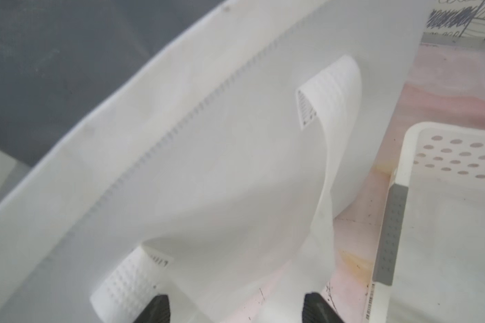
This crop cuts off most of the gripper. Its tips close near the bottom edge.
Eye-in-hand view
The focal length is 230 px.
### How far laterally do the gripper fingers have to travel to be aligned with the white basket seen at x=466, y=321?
right by 222 mm

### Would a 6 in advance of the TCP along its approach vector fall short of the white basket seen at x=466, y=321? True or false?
false

